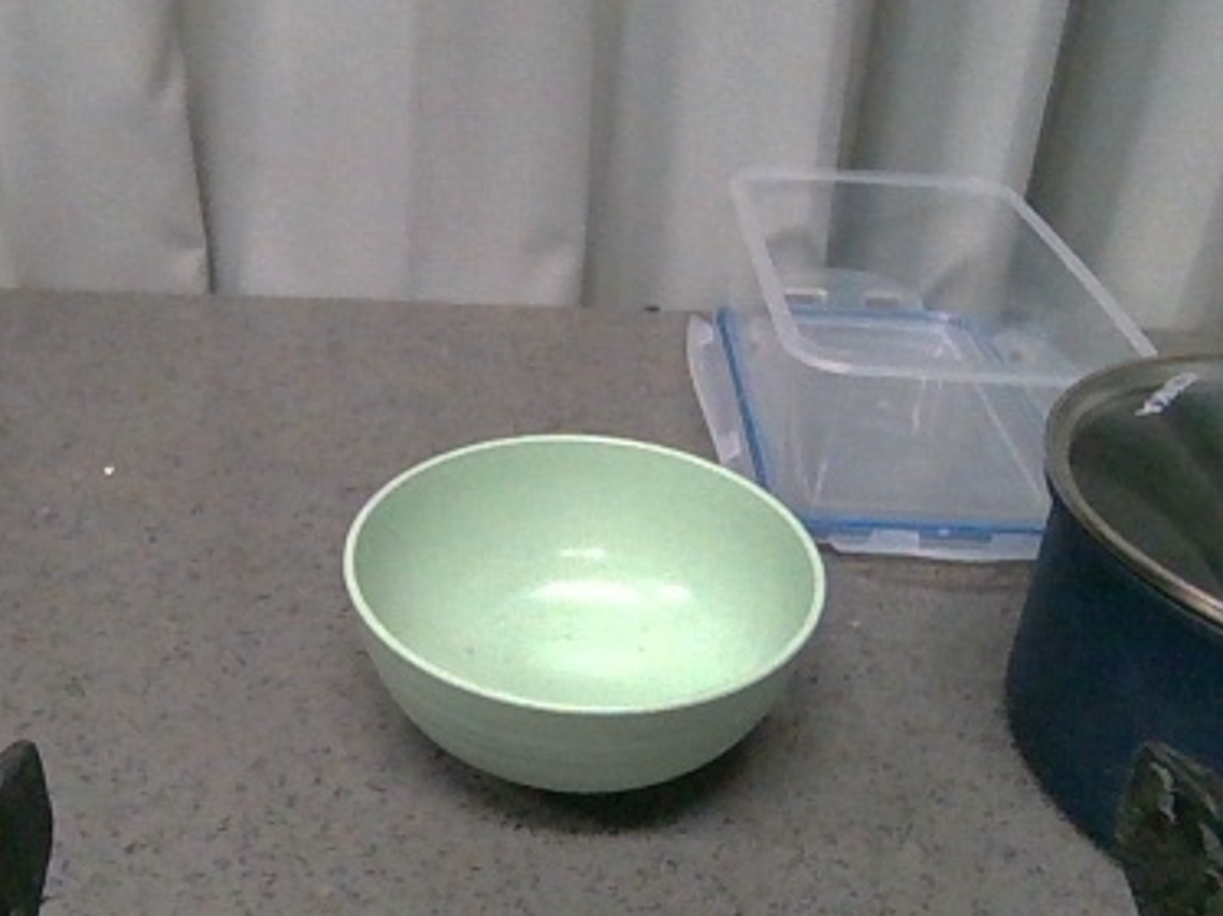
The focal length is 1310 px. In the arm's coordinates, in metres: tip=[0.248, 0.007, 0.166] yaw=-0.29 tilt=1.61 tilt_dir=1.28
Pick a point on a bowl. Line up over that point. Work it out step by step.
Bowl: at (586, 606)
Going straight down, the gripper lands: below the image
Error right in the image ≈ 0.033 m
Error up in the image ≈ 0.280 m
Image right, in the arm's axes = (cos(yaw), sin(yaw)) = (cos(-0.29), sin(-0.29)) = (0.958, -0.286)
Image up, in the arm's axes = (-sin(yaw), cos(yaw)) = (0.286, 0.958)
Move = error right × image right + error up × image up = 0.033 × (0.958, -0.286) + 0.280 × (0.286, 0.958) = (0.112, 0.259) m
Goal = tip + move = (0.248, 0.007) + (0.112, 0.259) = (0.360, 0.266) m
Distance to move = √(0.112² + 0.259²) = 0.282 m
Lined up before the move (within 0.02 m)? 0.282 ≥ 0.02, so no
